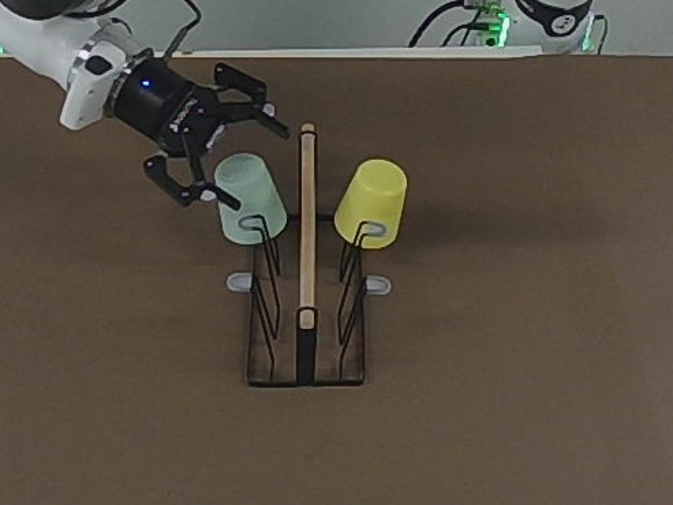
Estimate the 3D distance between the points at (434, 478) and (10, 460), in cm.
44.9
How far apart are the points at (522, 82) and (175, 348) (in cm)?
63.7
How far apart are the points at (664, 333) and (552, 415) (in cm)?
17.9
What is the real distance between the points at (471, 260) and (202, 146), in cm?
38.5
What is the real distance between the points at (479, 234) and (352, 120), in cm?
24.4
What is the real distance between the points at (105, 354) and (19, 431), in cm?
12.3
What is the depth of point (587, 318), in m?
0.996
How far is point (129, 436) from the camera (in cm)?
90.6
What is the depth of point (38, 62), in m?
0.856
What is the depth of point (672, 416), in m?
0.924
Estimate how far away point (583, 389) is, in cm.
94.6
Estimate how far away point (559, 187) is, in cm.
111.1
